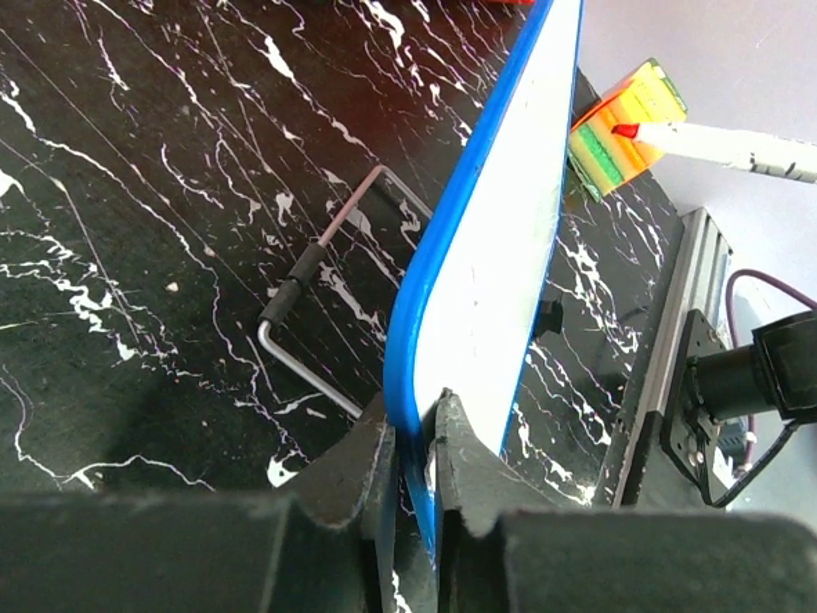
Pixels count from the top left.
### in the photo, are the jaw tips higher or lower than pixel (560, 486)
higher

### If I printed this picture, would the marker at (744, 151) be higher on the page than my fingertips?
yes

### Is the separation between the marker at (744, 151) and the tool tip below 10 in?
yes

